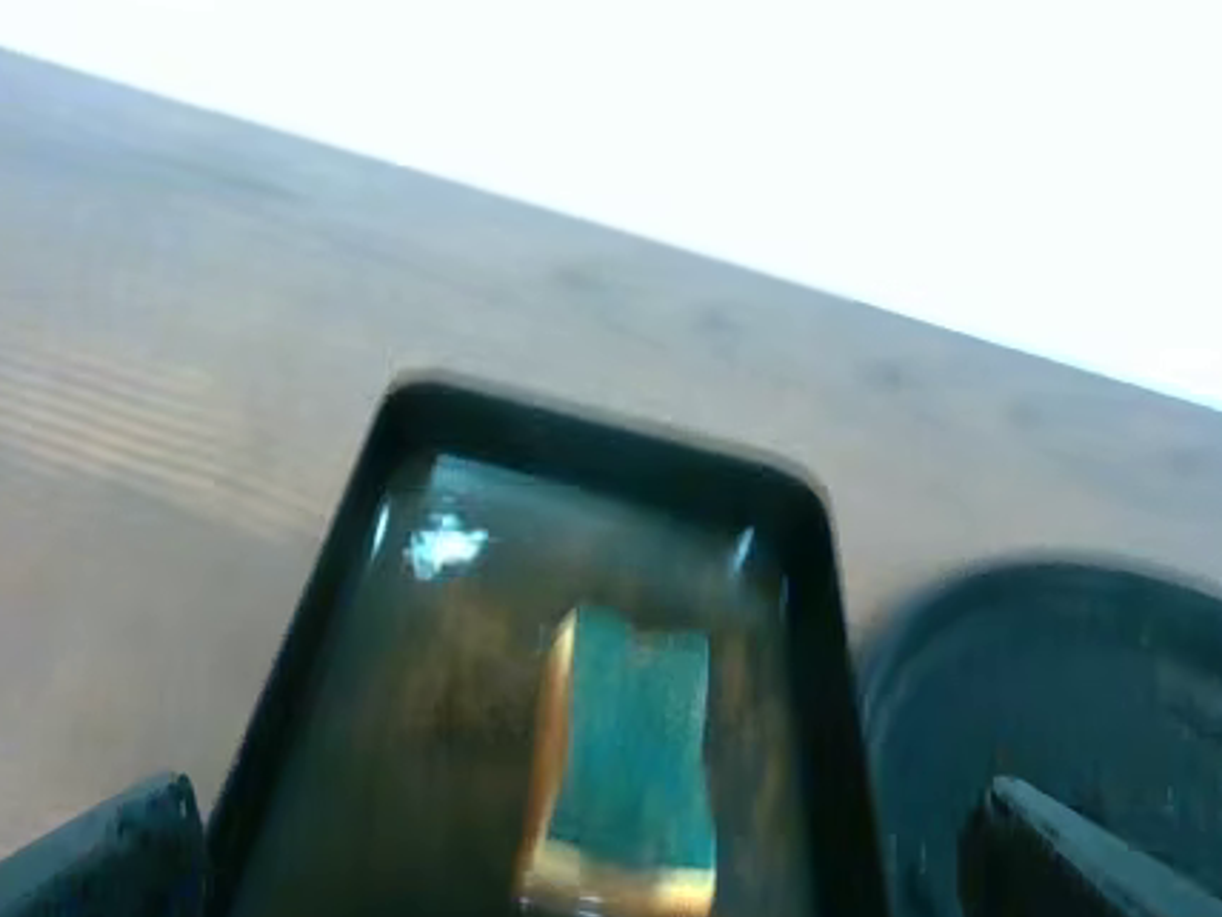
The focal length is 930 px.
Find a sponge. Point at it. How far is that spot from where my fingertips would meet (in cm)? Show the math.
Where the fingertips would meet: at (576, 829), depth: about 9.5 cm
Sponge: at (620, 841), depth: about 26.5 cm
Forward = object depth - fingertip depth = 26.5 - 9.5 = 17.0 cm
Right of the fingertips: about 1.1 cm
Down from the fingertips: about 6.4 cm
Straight-line distance = sqrt(forward^2 + right^2 + down^2) = sqrt(17.0^2 + 1.1^2 + 6.4^2) = 18.2 cm
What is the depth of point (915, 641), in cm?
38.0
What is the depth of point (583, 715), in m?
0.291
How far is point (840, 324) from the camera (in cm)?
58.8
